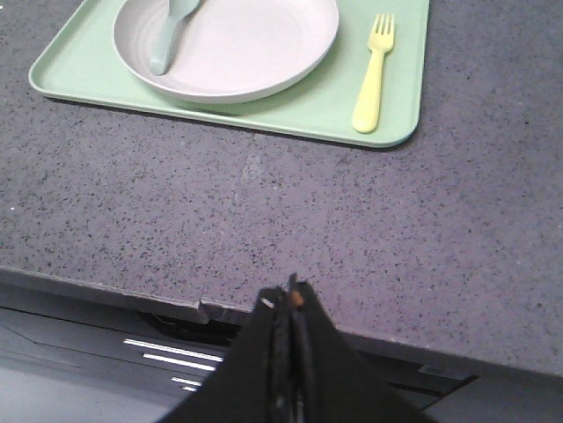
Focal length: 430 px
[request] depth of pixel 208,50
[cm]
[reply] 45.4 centimetres
[request] depth of pixel 118,198
[cm]
[reply] 36.1 centimetres
[request] depth of pixel 376,137
[cm]
[reply] 38.0 centimetres
